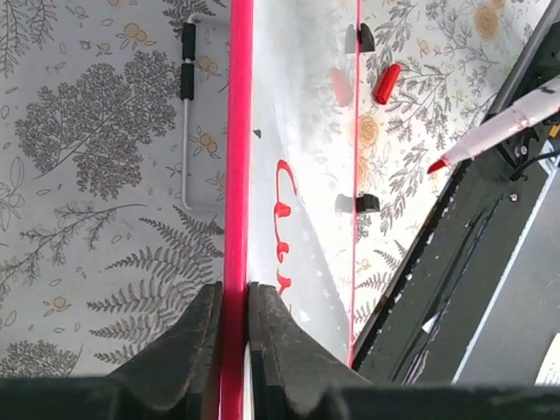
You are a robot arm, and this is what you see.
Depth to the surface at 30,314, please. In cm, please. Roughly 31.7 centimetres
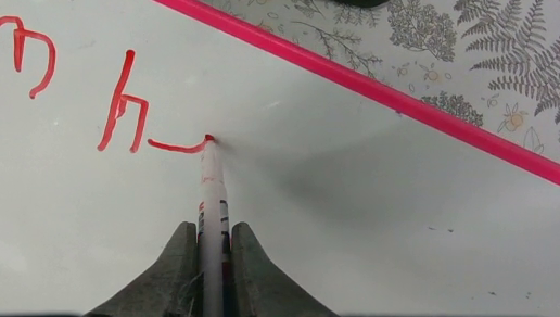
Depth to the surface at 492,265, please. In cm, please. Roughly 19.9 centimetres
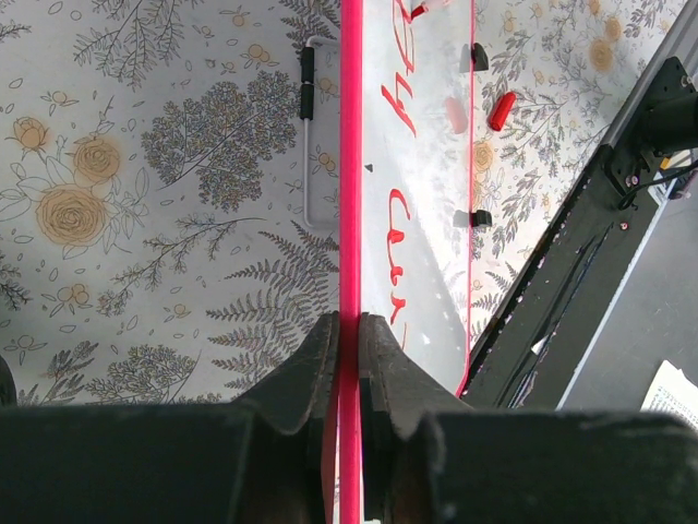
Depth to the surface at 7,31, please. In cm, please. Roughly 29.5 centimetres
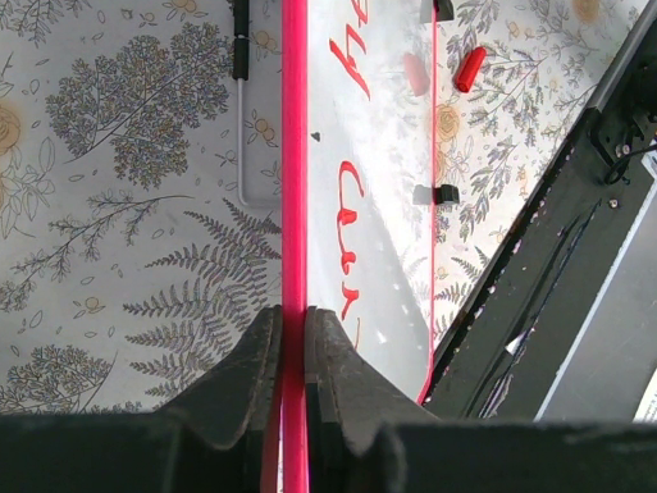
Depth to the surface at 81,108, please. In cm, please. Roughly 32.6 centimetres
